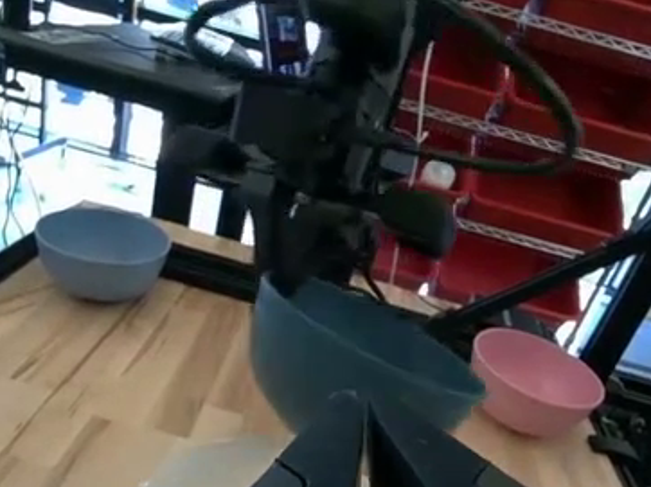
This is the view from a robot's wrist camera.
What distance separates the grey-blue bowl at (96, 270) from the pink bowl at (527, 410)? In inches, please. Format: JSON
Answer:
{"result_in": 19.2}
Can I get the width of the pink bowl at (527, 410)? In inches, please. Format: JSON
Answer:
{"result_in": 5.1}
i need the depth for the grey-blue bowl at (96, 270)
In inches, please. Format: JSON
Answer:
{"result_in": 24.7}
